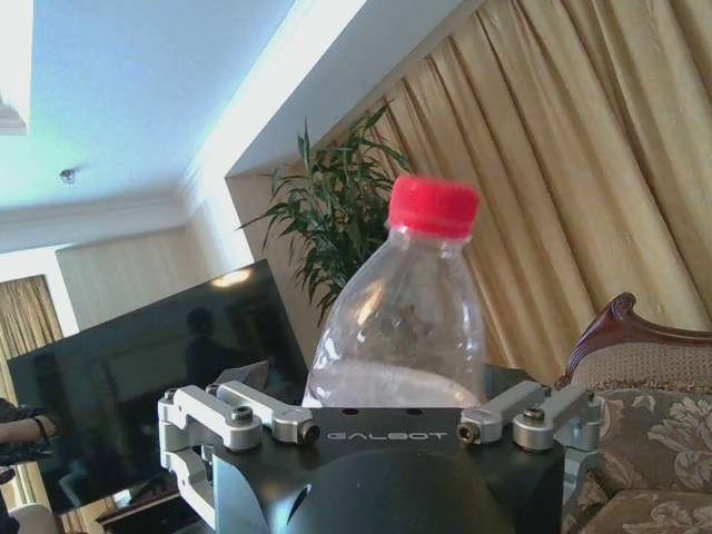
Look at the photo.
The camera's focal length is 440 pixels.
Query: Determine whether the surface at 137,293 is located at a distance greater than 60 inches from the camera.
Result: Yes.
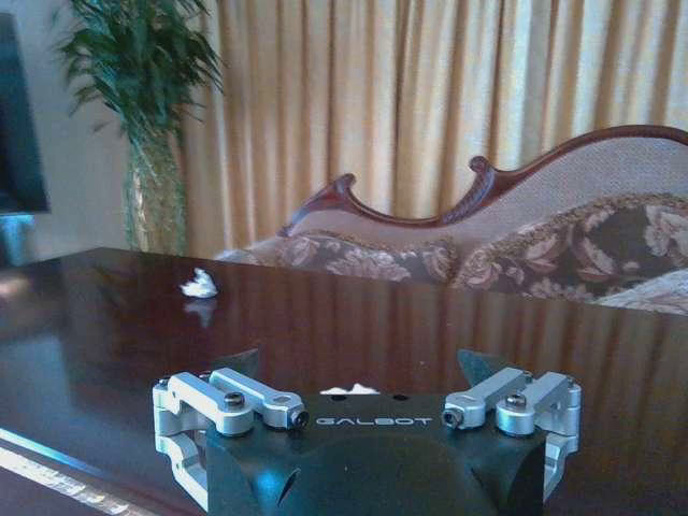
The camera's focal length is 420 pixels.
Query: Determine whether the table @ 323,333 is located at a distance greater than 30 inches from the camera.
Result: No.
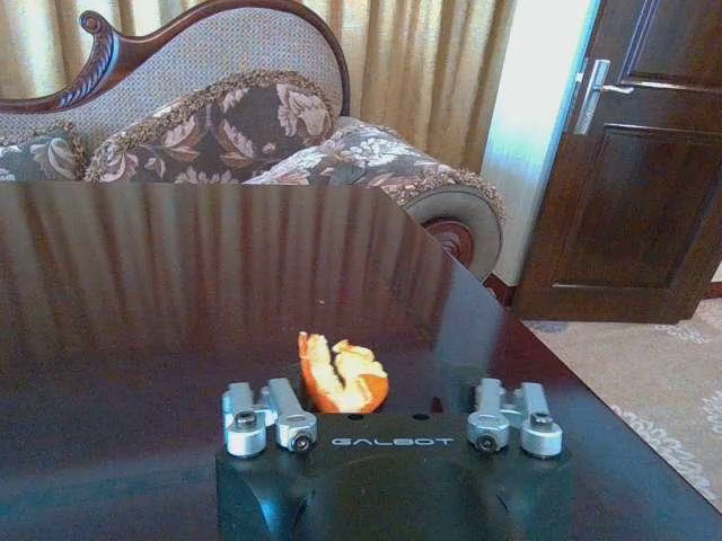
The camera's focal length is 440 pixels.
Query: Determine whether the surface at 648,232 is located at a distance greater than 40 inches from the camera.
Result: Yes.
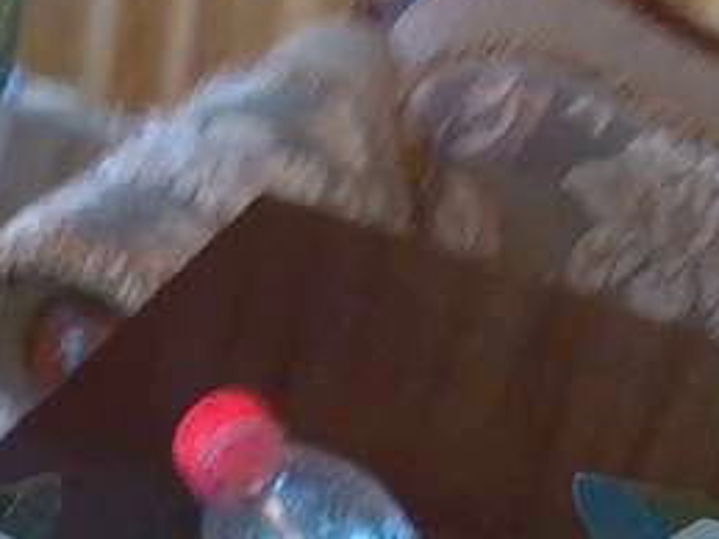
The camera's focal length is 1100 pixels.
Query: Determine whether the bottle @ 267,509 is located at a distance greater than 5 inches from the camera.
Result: Yes.
